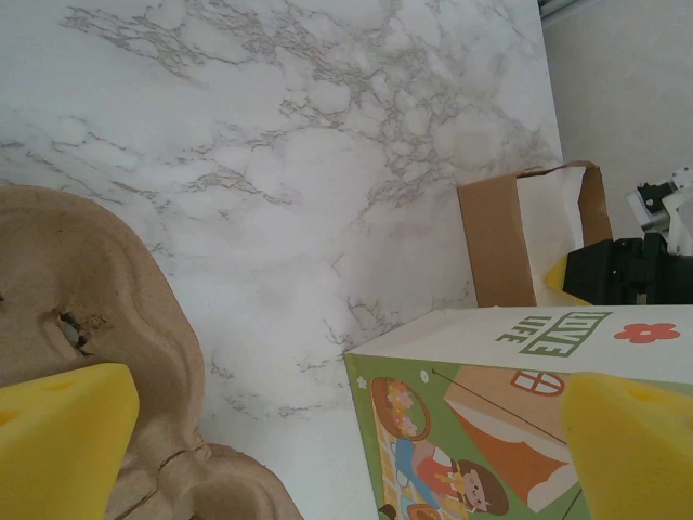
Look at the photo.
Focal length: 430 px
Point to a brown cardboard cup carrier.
(87, 293)
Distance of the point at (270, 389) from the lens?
Depth: 0.246 m.
